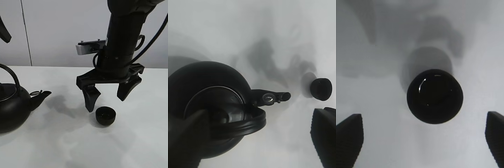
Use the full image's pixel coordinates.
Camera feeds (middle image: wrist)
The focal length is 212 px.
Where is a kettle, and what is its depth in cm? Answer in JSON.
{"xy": [201, 105], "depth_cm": 20.4}
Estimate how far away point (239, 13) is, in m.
0.333
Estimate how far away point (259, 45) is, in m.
0.353
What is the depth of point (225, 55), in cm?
32.1
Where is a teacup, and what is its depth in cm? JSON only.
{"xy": [321, 88], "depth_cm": 40.4}
